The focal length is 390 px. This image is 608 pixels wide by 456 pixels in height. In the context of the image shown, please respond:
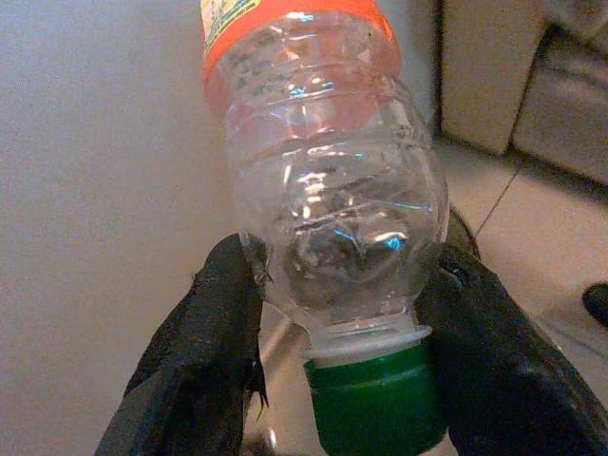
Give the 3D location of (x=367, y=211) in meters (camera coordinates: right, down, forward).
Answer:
(0.011, -0.003, 0.074)

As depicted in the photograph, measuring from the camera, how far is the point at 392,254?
0.074 m

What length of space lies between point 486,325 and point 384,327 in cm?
1.8

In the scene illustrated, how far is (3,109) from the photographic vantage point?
0.800 feet

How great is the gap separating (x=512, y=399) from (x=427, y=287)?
0.026m

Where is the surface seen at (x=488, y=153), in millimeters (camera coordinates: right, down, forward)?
(383, -158, 817)

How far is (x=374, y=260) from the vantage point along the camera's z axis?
0.073m

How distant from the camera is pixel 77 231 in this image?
325 millimetres

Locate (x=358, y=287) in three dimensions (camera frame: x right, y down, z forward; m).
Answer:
(0.010, 0.011, 0.074)

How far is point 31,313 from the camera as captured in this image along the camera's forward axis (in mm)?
331

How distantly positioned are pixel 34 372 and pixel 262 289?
1.306 ft

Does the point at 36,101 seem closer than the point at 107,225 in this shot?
Yes

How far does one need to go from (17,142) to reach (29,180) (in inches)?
1.19

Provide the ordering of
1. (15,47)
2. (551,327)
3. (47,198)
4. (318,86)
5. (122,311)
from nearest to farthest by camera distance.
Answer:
(318,86) → (15,47) → (47,198) → (122,311) → (551,327)

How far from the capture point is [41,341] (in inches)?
13.86

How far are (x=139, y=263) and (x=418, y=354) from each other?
0.375 m

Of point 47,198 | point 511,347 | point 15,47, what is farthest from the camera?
point 47,198

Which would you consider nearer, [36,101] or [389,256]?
[389,256]

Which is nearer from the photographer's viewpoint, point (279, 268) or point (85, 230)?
point (279, 268)

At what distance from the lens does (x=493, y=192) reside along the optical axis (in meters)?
0.793

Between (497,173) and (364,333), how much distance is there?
0.834 metres

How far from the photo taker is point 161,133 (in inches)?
13.31

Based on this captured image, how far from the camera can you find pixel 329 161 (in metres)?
0.078
